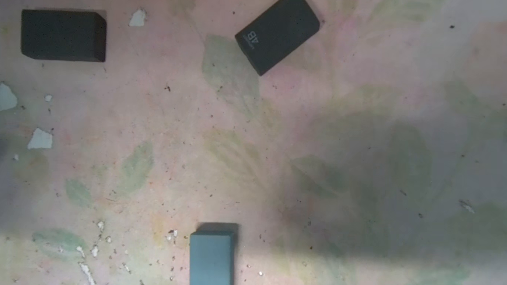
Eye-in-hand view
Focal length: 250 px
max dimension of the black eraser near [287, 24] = 4.5 centimetres
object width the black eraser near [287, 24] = 2.7 centimetres
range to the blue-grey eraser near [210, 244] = 14.6 centimetres
